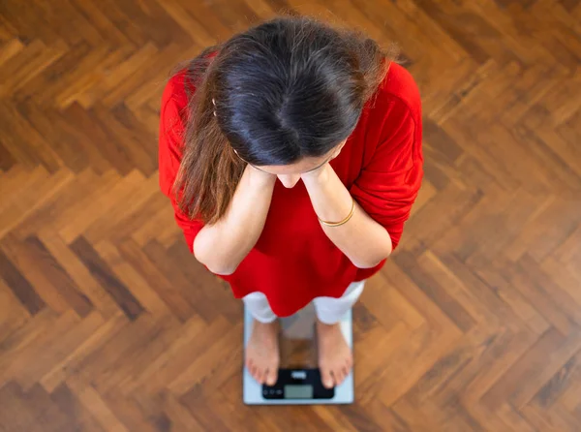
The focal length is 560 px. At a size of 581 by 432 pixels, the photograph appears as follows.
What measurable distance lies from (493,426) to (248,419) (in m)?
0.63

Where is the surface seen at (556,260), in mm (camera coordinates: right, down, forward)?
(733, 121, 1547)

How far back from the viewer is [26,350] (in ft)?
4.96

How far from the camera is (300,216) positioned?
2.66 feet

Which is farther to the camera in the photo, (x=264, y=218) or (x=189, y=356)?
(x=189, y=356)

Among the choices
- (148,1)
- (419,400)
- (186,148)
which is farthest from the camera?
(148,1)

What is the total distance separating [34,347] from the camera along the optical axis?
4.97 ft

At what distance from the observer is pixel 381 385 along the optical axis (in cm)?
148

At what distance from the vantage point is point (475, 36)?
169 cm

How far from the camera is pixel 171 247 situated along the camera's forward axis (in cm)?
157

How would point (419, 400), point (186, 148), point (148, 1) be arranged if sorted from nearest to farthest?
point (186, 148), point (419, 400), point (148, 1)

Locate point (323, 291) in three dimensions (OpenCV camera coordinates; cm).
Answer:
(6, 14, 104)

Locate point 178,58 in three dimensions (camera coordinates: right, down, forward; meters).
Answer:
(-0.34, -0.47, 1.69)

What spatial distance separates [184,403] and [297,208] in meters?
0.89

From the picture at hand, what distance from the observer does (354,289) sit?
1.13 meters

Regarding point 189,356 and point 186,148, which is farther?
point 189,356

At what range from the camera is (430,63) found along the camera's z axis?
65.8 inches

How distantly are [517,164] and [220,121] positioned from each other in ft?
4.06

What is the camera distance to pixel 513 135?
1624 millimetres

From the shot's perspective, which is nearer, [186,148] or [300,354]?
[186,148]

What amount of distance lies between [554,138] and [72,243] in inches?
55.6

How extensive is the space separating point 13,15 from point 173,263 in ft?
3.07

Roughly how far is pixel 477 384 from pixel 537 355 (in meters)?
0.18
